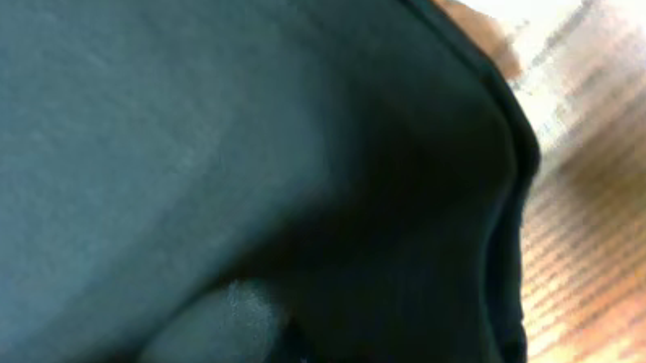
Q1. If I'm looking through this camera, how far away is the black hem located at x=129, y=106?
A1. The black hem located at x=129, y=106 sits about 12.0 centimetres away.

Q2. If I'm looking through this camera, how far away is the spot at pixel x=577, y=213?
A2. The spot at pixel x=577, y=213 sits about 11.9 centimetres away.

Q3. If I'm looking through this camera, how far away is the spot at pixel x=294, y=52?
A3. The spot at pixel x=294, y=52 sits about 10.3 centimetres away.

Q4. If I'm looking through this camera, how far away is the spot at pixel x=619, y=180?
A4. The spot at pixel x=619, y=180 sits about 11.1 centimetres away.

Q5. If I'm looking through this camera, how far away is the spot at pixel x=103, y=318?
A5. The spot at pixel x=103, y=318 sits about 19.0 centimetres away.

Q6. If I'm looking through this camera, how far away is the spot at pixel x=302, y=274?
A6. The spot at pixel x=302, y=274 sits about 14.2 centimetres away.

